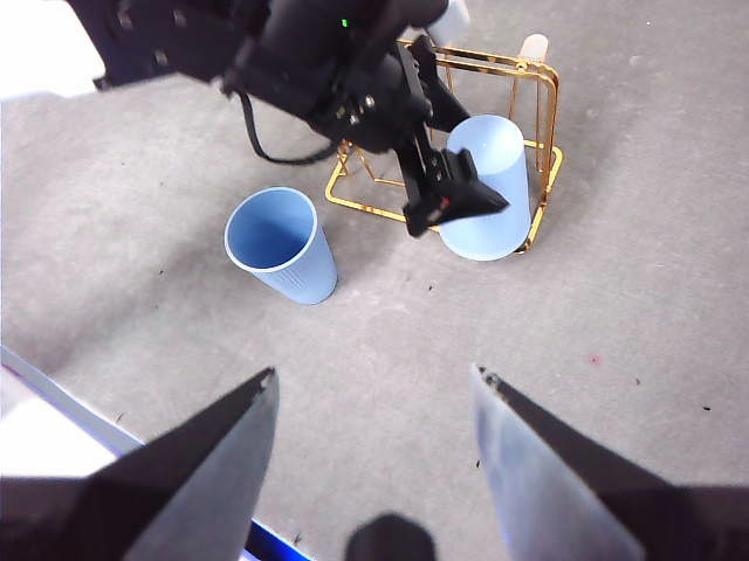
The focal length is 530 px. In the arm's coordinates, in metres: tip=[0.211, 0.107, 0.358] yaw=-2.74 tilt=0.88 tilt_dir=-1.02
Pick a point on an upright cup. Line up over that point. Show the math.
Upright cup: at (280, 243)
Where the gripper would land: (458, 518)
Offset right in the image ≈ -0.157 m
Offset up in the image ≈ 0.244 m
Image right, in the arm's axes = (cos(yaw), sin(yaw)) = (cos(-2.74), sin(-2.74)) = (-0.920, -0.391)
Image up, in the arm's axes = (-sin(yaw), cos(yaw)) = (0.391, -0.920)
Move = offset right · image right + offset up · image up = -0.157 · (-0.920, -0.391) + 0.244 · (0.391, -0.920) = (0.240, -0.163) m
New position = tip + move = (0.211, 0.107) + (0.240, -0.163) = (0.451, -0.056) m
Distance to move = √(0.240² + (-0.163)²) = 0.290 m
Lined up before the move (within 0.02 m)? 0.290 ≥ 0.02, so no
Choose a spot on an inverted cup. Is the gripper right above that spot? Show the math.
Inverted cup: at (507, 226)
Where the gripper would land: (458, 518)
Offset right in the image ≈ 0.056 m
Offset up in the image ≈ 0.210 m
Image right, in the arm's axes = (cos(yaw), sin(yaw)) = (cos(-2.74), sin(-2.74)) = (-0.920, -0.391)
Image up, in the arm's axes = (-sin(yaw), cos(yaw)) = (0.391, -0.920)
Move = offset right · image right + offset up · image up = 0.056 · (-0.920, -0.391) + 0.210 · (0.391, -0.920) = (0.031, -0.215) m
New position = tip + move = (0.211, 0.107) + (0.031, -0.215) = (0.242, -0.108) m
Distance to move = √(0.031² + (-0.215)²) = 0.217 m
Lined up (within 0.02 m)? 0.217 ≥ 0.02, so no
